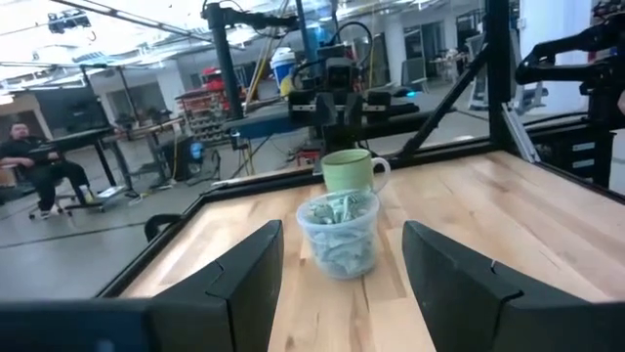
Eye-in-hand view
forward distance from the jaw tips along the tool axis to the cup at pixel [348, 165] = 32 cm
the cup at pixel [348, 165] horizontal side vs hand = right
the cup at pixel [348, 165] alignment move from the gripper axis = right 3 cm, then down 7 cm
